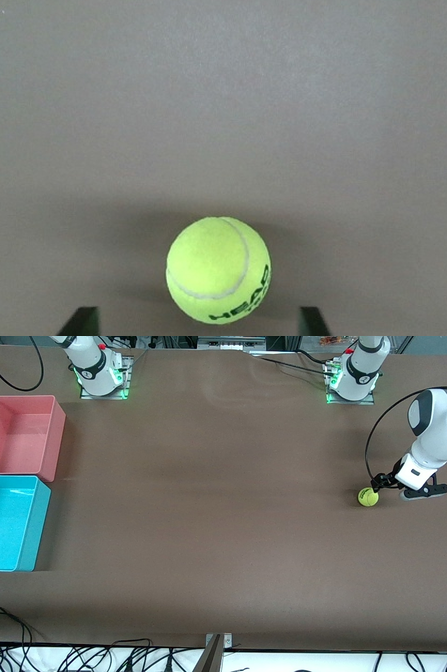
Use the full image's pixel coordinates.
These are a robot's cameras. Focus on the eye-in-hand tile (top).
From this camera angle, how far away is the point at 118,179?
11.46 inches

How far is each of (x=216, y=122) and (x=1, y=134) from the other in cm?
15.1

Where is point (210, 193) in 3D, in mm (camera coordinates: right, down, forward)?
(-9, 18, 291)

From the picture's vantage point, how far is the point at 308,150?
28.7cm

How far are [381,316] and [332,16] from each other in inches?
8.37

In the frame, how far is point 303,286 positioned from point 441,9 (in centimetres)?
21.2

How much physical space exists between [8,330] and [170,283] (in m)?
0.141

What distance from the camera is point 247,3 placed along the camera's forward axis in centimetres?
27.8

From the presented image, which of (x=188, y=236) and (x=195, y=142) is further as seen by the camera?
(x=195, y=142)

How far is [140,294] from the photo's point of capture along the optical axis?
0.978 feet

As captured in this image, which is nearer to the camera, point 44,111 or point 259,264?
point 259,264

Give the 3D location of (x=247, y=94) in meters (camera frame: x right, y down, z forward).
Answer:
(0.017, -0.050, 0.284)

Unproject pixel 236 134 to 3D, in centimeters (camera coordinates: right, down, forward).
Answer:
(0.9, -2.3, 28.7)

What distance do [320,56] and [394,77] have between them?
0.052 meters

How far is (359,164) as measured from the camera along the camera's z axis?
0.287 meters

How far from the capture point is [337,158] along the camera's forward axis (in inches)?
11.30

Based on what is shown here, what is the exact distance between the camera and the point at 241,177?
11.40 inches

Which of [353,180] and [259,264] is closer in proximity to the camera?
[259,264]

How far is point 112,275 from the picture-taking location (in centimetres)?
29.7

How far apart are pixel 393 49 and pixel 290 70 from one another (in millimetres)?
71

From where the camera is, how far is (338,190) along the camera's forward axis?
0.289 meters
